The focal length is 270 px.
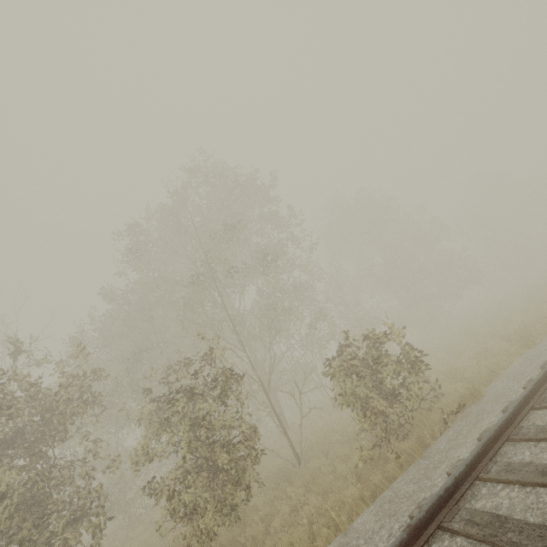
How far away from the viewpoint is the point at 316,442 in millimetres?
10508

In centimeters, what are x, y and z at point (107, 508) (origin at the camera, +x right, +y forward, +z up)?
(-780, 1284, -1101)

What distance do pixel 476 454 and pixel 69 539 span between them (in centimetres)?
847

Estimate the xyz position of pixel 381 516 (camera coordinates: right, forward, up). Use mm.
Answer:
(1767, 4469, -3973)

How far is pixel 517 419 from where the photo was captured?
183 inches

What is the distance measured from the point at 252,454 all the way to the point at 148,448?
258 cm

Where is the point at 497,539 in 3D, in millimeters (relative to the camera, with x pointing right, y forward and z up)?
(2306, 2811, -2736)

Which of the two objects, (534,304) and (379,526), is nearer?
(379,526)

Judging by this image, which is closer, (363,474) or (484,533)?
(484,533)

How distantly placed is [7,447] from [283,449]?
9337 millimetres

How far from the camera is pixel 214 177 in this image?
61.9 ft

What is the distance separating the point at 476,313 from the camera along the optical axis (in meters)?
23.0

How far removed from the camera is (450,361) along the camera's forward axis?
41.5 feet

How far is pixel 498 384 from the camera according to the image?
7094 mm

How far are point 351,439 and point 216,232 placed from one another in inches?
385

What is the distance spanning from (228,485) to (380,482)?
3.39m

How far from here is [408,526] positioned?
11.0ft

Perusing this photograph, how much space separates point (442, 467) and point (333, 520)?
269cm

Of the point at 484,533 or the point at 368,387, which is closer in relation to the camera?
the point at 484,533

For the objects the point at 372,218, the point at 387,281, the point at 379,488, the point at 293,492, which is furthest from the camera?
the point at 372,218

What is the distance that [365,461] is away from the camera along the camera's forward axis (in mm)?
6527

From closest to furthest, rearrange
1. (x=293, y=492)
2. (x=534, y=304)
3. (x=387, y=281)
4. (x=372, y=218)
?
(x=293, y=492)
(x=534, y=304)
(x=387, y=281)
(x=372, y=218)

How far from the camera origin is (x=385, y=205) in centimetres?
3022
